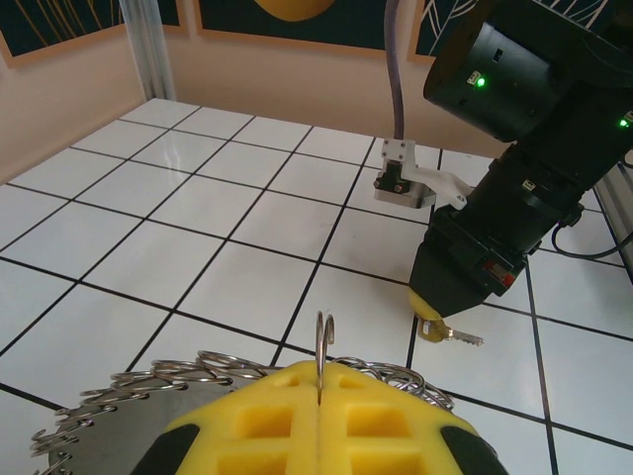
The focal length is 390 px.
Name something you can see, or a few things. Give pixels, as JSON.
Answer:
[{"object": "keyring", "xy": [323, 341]}]

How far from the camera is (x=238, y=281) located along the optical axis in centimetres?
36.3

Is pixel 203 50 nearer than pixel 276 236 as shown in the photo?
No

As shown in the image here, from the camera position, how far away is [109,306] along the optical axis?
336 millimetres

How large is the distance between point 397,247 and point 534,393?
0.177 metres

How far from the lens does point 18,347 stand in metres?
0.301

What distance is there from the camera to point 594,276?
15.16 inches

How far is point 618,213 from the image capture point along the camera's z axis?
469 millimetres

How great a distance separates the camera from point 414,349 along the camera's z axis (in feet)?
1.029

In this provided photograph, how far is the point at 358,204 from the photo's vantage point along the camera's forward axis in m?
0.464

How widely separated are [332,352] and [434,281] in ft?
0.317

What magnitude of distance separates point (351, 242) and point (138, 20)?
0.542m

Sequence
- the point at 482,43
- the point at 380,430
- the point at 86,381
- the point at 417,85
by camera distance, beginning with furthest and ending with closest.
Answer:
the point at 417,85
the point at 86,381
the point at 482,43
the point at 380,430

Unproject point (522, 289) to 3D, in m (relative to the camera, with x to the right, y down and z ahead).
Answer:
(0.197, 0.047, 0.369)

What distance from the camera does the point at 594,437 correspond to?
265mm

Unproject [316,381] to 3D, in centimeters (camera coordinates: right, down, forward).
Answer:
(0.0, 2.9, 8.0)

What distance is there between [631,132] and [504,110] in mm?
64

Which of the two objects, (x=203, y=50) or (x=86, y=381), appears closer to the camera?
(x=86, y=381)
